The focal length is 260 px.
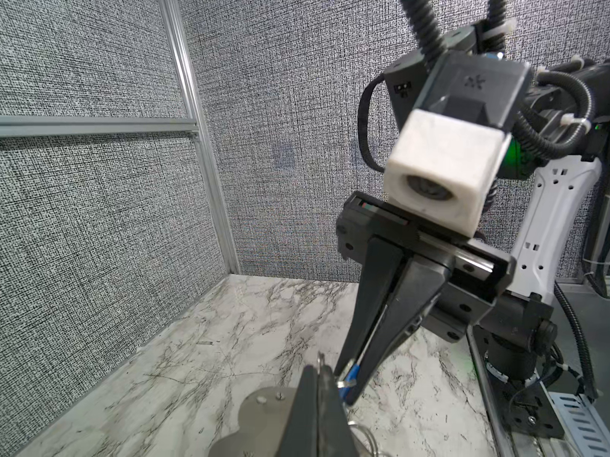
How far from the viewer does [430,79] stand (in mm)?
88

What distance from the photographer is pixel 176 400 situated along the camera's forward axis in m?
0.47

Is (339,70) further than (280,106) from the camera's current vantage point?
No

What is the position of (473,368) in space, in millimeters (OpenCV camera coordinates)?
(297, 231, 432)

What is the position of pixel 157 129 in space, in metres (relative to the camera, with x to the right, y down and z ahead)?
(-0.383, -0.240, 0.686)

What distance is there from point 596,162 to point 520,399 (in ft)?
1.07

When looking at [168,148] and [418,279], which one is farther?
[168,148]

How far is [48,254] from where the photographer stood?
50.5cm

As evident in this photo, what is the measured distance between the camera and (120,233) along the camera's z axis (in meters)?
0.62

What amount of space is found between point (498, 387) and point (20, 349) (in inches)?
31.99

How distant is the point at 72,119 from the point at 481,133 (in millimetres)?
686

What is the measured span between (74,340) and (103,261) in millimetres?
156

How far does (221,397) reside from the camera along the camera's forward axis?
1.497ft

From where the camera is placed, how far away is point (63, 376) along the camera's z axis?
512 mm

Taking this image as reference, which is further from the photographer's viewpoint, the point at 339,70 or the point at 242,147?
the point at 242,147

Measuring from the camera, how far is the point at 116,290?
0.61m

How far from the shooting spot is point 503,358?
1.260ft

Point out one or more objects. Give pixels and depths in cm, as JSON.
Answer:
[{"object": "blue key", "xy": [352, 371], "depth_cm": 12.4}]
